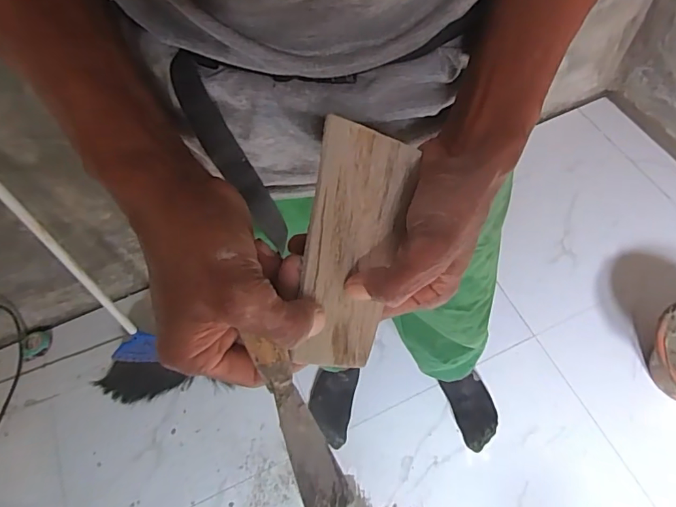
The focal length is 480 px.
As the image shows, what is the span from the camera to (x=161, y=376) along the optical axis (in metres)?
1.30

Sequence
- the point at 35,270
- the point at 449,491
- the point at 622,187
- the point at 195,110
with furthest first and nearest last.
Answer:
the point at 622,187 > the point at 35,270 > the point at 449,491 > the point at 195,110

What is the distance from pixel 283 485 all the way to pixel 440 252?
3.475 ft

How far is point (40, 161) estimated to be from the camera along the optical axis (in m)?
0.96

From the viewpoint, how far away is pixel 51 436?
1237 millimetres

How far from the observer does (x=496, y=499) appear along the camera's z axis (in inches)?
43.96

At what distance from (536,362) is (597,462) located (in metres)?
0.27

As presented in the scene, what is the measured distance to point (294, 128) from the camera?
35.7 cm

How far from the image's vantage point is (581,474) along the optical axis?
3.799 ft

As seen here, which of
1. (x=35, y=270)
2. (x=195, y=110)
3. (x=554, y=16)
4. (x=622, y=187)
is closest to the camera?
(x=554, y=16)

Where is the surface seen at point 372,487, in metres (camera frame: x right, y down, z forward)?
(0.084, 0.561, 1.145)

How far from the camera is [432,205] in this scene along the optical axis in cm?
29.3

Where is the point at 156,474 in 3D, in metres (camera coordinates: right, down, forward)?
(-0.445, 0.542, 1.185)

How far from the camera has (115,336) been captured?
4.503ft

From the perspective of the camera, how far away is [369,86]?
0.33 metres

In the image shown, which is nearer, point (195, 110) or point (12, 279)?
point (195, 110)

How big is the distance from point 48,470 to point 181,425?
1.077 feet

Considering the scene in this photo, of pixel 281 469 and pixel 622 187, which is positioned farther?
pixel 622 187

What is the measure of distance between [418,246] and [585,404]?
1.19 meters

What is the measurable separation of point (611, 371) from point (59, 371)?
1.50 metres

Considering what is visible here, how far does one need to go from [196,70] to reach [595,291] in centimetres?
134.5

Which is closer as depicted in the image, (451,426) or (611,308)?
(451,426)

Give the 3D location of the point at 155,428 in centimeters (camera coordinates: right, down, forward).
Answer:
(-46.7, 44.8, 123.5)
